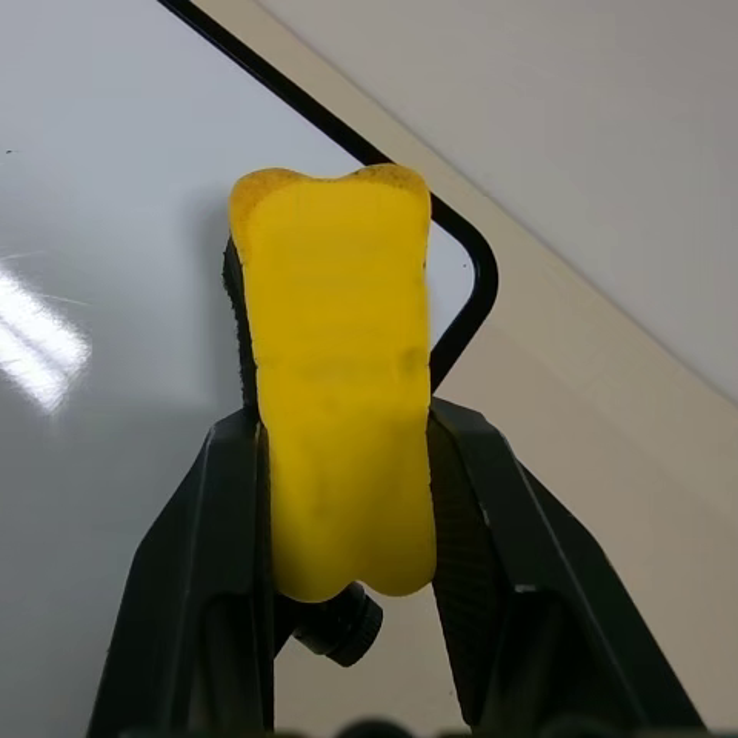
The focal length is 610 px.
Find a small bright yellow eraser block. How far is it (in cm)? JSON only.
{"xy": [331, 249], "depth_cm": 9.5}
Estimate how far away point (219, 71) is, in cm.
12.0
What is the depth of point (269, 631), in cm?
7.0
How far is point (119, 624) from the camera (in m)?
0.062
